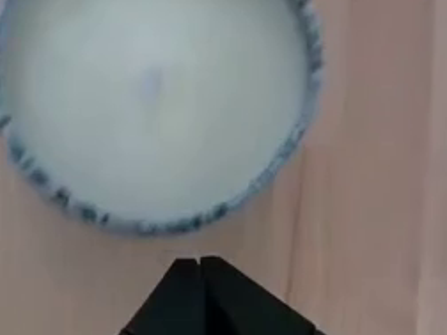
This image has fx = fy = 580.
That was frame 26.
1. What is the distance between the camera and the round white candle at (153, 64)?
4.2 inches.
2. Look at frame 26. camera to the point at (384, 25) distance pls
12.5 inches.
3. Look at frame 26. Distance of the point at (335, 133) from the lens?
12.1 inches.
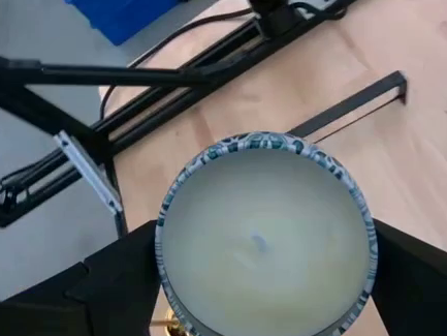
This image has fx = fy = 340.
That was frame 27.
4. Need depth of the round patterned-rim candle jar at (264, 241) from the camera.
3.6 inches.
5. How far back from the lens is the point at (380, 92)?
9.7 inches.
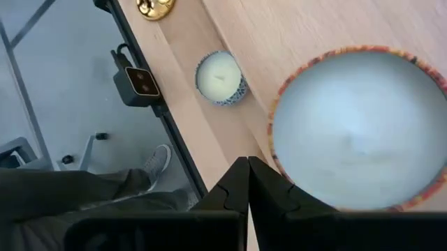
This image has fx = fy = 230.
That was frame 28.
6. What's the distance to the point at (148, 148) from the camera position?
53.8 inches.
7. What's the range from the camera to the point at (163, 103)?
12.8 inches.
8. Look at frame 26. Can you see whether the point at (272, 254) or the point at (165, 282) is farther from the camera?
The point at (272, 254).
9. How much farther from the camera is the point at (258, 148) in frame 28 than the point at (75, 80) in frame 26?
6.8 inches.
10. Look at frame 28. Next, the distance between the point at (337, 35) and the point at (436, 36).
1.5 inches.
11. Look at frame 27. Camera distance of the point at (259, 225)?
3.6 inches.
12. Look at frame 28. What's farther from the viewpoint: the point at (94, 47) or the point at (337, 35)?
The point at (94, 47).
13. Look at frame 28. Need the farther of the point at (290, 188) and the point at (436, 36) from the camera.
The point at (436, 36).
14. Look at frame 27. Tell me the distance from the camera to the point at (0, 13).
128.6 inches.
